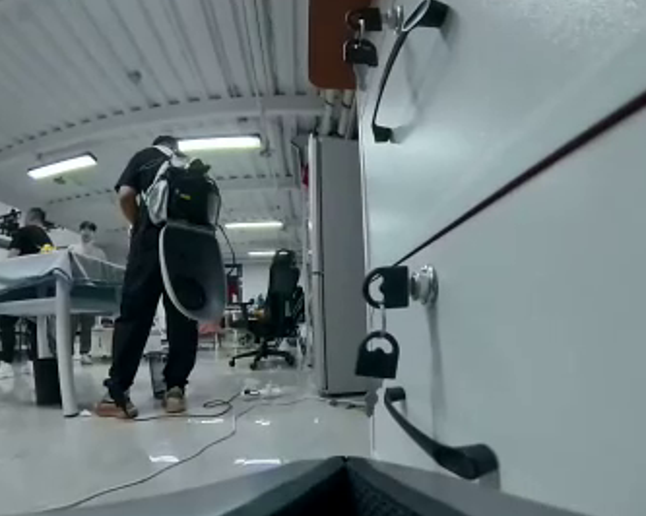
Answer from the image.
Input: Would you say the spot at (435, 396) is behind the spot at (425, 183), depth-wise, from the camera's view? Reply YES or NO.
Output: NO
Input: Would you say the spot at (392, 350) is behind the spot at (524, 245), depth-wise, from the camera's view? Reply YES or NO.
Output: YES
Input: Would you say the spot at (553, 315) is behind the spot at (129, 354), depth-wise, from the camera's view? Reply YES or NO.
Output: NO
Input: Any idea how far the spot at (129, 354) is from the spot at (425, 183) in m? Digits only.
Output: 1.482
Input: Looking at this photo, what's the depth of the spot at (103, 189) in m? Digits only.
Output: 4.458
